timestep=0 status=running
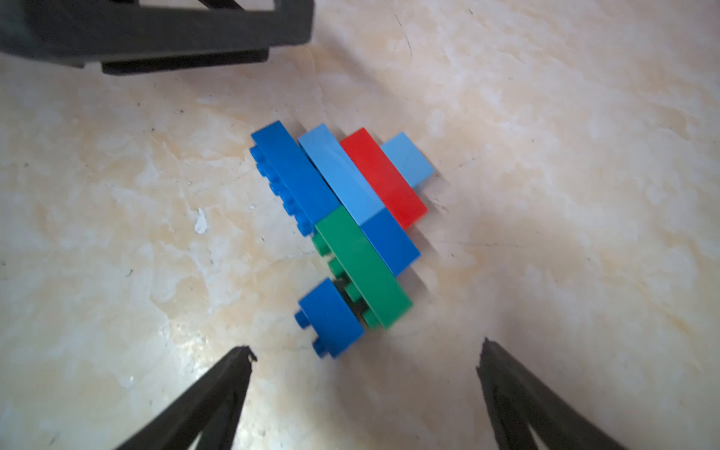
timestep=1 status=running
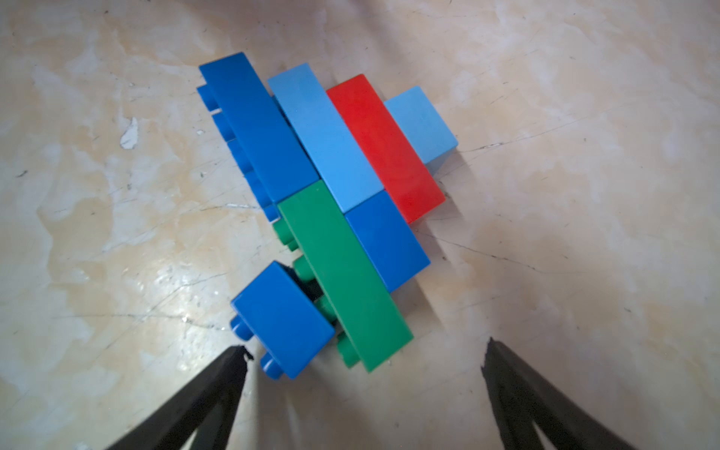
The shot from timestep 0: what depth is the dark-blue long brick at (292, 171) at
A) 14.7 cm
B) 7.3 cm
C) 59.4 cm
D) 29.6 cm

A)

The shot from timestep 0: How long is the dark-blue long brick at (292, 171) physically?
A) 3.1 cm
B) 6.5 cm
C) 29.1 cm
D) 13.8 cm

B)

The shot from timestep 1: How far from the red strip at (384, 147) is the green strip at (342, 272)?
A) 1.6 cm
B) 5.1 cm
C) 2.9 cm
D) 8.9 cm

B)

